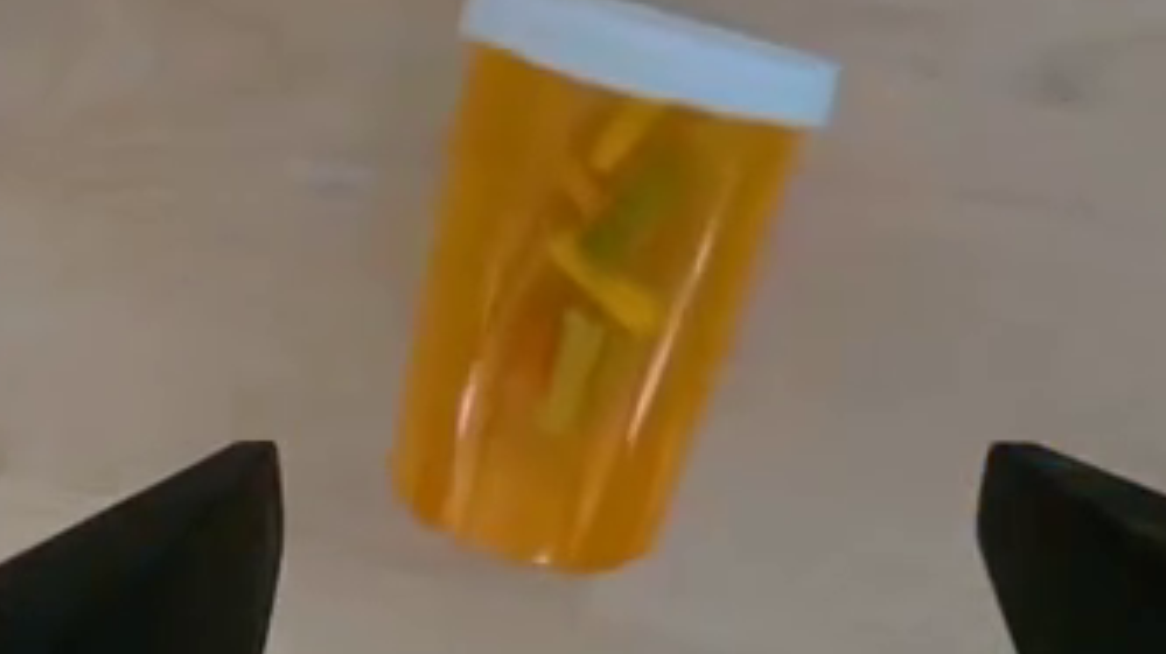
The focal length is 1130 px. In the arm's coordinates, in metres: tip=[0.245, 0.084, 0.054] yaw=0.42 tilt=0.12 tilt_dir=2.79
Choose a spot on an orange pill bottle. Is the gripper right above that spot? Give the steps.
Orange pill bottle: pixel (600, 288)
Going straight down, the gripper lands at: (622, 355)
Error right in the image ~ -0.004 m
Error up in the image ~ 0.009 m
Image right, in the arm's axes = (cos(yaw), sin(yaw)) = (cos(0.42), sin(0.42)) = (0.913, 0.408)
Image up, in the arm's axes = (-sin(yaw), cos(yaw)) = (-0.408, 0.913)
Move = error right * image right + error up * image up = -0.004 * (0.913, 0.408) + 0.009 * (-0.408, 0.913) = (-0.007, 0.007) m
New position = tip + move = (0.245, 0.084) + (-0.007, 0.007) = (0.238, 0.091) m
Distance to move = sqrt((-0.007)**2 + 0.007**2) = 0.010 m
Lined up (within 0.02 m)? 0.010 < 0.02, so yes
